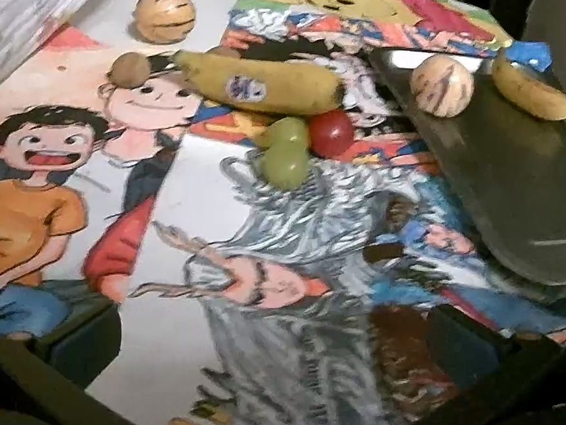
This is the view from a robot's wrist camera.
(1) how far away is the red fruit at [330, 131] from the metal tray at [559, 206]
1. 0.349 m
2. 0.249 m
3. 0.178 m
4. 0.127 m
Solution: 3
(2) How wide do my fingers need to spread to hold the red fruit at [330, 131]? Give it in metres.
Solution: 0.028 m
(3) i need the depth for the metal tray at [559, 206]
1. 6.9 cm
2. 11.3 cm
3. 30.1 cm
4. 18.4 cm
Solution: 3
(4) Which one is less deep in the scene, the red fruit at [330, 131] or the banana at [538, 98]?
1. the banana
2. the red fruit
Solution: 2
